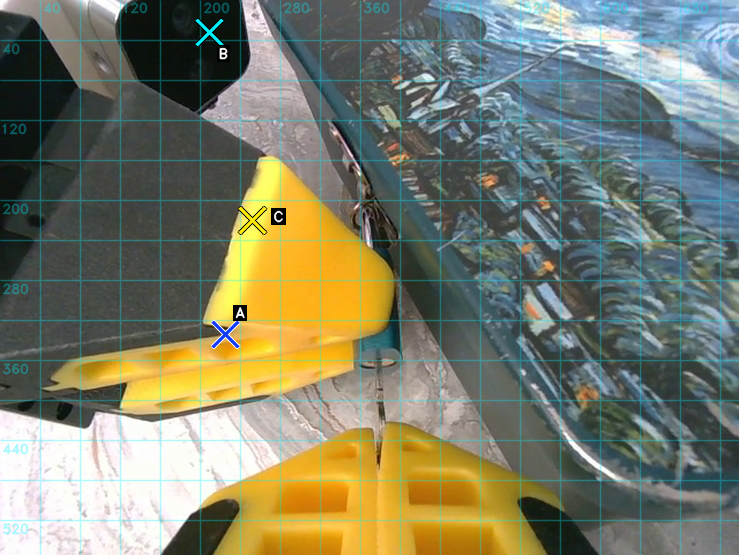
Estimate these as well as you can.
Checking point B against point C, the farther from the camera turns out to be point B.
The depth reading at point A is 0.081 m.
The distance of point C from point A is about 0.021 m.
